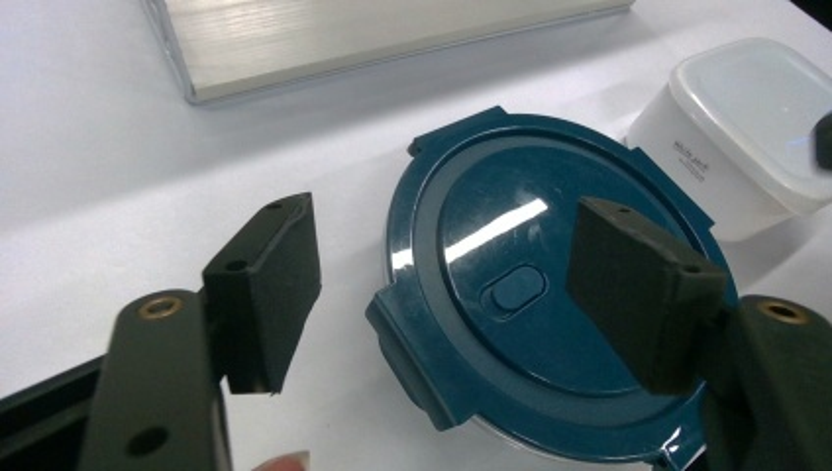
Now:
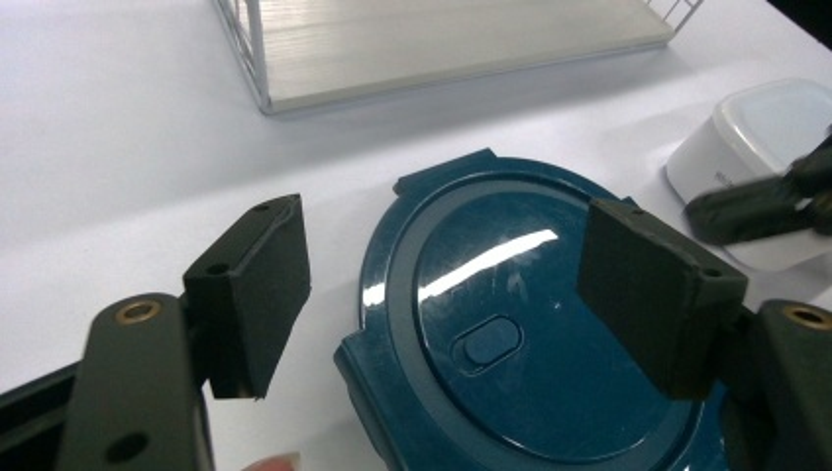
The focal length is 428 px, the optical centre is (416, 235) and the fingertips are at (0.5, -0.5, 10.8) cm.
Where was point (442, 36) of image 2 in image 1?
[385, 9]
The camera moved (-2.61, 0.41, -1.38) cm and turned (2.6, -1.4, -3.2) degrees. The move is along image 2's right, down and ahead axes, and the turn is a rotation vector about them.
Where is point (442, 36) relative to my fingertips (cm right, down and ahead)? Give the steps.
Match in image 1: (385, 9)
Lens distortion: small
With the camera's turn undone = (385, 9) rotated by (-2.6, 1.4, 3.2) degrees = (408, 32)
Parallax in x = 408 - 442 = -34 px
Pixels from centre = 408 - 416 = -8 px
Depth = (focal length × move right - pixels from centre × move ahead) / parallax = (428 × (-2.61) - (-8) × (-1.38)) / (-34) = (-1117.08 - 11.04) / (-34) = -1128.12 / (-34) = 33.2 cm
Right of the camera ≈ 2.0 cm
Down from the camera ≈ -15.6 cm
From the fingertips = (right, down, depth) - fingertips = (2.0, -15.6, 33.2) - (0.5, -0.5, 10.8) = (1.5, -15.1, 22.4) cm
Between the fingers? no
